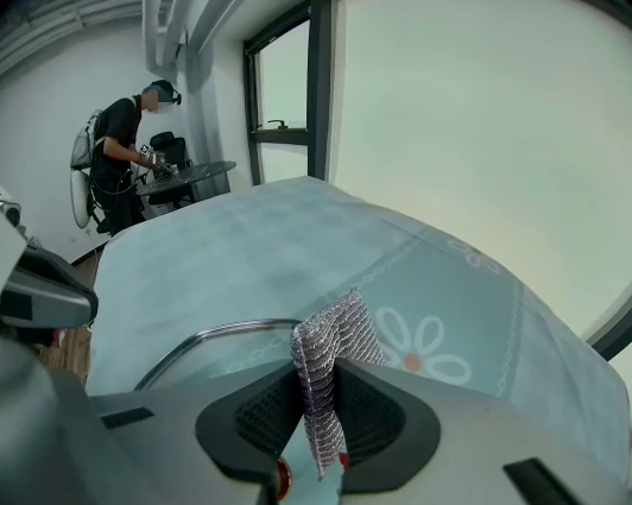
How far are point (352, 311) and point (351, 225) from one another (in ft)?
1.04

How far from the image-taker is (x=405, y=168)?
0.72 metres

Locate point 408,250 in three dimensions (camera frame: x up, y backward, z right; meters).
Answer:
(0.008, -0.345, 0.189)

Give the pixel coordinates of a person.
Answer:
(125, 149)

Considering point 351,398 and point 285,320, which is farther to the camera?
point 285,320

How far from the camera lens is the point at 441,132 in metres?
0.55

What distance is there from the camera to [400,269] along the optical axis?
29.7 centimetres

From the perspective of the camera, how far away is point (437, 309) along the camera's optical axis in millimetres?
226

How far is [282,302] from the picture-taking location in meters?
0.23

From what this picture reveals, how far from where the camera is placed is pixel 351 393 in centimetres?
7.1

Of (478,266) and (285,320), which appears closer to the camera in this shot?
(285,320)

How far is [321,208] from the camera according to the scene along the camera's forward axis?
48.8cm

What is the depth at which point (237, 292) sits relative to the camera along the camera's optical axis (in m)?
0.24

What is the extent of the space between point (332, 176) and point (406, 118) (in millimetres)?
552

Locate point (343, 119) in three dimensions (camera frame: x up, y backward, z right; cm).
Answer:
(72.7, -86.6, 14.6)

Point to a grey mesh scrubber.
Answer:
(329, 348)

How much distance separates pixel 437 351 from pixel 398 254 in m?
0.19

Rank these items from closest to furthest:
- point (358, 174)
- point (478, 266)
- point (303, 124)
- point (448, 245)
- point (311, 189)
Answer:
point (478, 266) < point (448, 245) < point (311, 189) < point (358, 174) < point (303, 124)

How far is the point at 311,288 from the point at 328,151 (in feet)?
3.32
